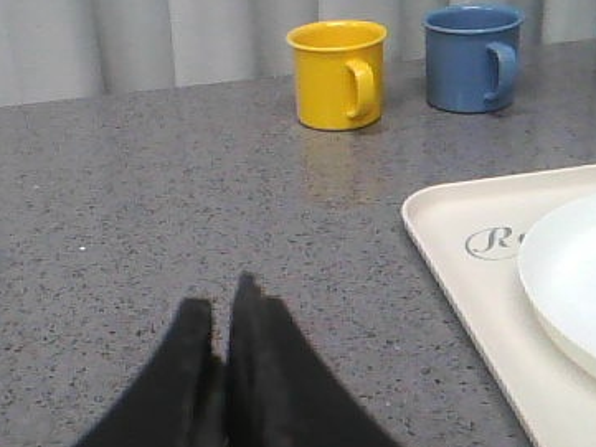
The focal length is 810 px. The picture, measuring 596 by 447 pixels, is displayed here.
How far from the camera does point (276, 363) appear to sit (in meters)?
0.09

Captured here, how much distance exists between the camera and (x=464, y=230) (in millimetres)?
470

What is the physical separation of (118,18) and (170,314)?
0.39 meters

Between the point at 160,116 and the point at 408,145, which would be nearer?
the point at 408,145

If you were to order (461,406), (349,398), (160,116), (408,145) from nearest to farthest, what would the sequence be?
(349,398)
(461,406)
(408,145)
(160,116)

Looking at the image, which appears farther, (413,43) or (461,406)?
(413,43)

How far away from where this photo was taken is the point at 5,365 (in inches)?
15.07

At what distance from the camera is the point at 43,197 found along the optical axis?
543 millimetres

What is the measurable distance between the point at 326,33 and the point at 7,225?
28.8 cm

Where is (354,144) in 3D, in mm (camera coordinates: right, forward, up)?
(41, 593, 58)

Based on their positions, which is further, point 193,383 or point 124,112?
point 124,112

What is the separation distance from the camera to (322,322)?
401 mm

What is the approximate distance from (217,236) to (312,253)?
0.06m

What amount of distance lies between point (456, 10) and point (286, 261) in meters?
0.31

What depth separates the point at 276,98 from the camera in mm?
692

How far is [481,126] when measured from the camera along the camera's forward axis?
61.1 centimetres

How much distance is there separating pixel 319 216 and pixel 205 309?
0.39 m

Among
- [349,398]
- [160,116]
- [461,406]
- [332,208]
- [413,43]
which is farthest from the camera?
[413,43]

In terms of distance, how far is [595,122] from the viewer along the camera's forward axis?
1.973 feet

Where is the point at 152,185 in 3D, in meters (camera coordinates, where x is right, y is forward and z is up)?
(-0.100, 0.550, 0.026)

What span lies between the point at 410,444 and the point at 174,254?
19.1cm

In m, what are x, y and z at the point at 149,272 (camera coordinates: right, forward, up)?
(-0.083, 0.449, -0.028)

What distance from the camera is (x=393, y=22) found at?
74.6cm
